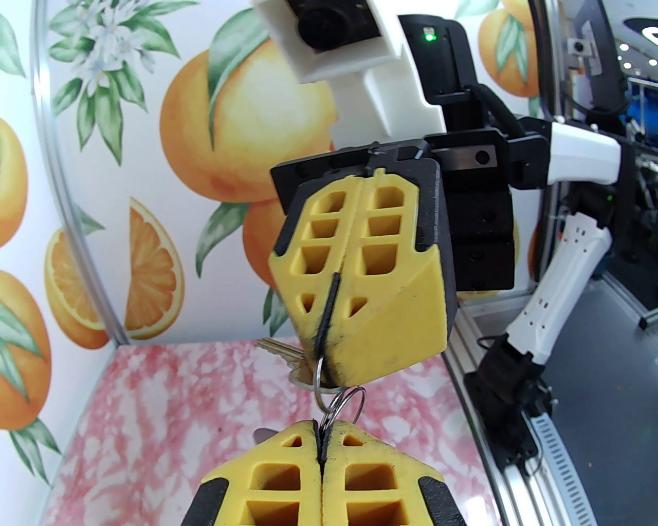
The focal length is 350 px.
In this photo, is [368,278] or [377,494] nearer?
[377,494]

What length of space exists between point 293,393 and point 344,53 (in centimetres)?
54.4

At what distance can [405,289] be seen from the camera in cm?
8.1

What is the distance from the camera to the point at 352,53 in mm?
101

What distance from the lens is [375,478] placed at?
0.071m

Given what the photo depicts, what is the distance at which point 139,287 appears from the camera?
0.682 metres

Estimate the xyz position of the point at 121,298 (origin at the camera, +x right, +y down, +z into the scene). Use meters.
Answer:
(-0.458, 0.078, 0.693)

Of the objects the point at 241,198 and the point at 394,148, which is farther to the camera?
the point at 241,198

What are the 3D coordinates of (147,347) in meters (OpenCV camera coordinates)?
(-0.391, 0.186, 0.691)

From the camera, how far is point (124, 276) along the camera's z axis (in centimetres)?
66.6

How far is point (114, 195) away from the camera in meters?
0.580

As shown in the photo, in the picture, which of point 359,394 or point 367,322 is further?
point 359,394

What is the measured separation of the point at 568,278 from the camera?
0.320m

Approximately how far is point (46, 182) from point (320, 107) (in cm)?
56.4

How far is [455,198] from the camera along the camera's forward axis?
130 mm

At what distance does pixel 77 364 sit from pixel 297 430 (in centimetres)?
71.8

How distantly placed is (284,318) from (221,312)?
134mm
